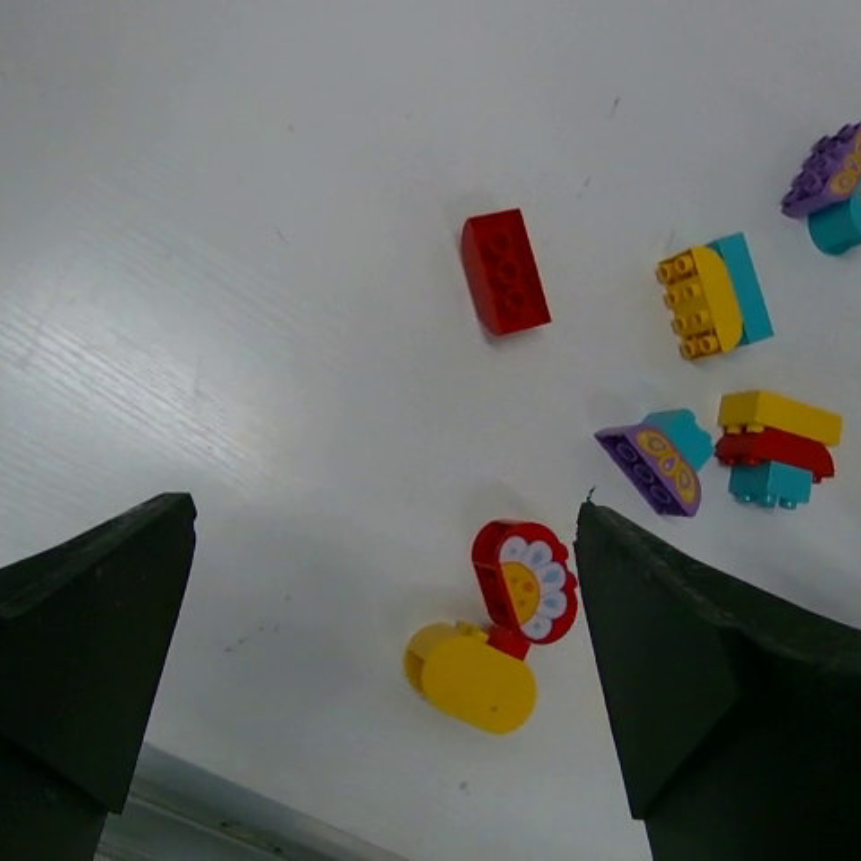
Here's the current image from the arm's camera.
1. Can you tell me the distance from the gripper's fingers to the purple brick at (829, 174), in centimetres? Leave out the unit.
42.6
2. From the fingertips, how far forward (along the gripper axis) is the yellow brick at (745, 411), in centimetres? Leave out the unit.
19.1
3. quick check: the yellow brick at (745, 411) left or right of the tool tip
right
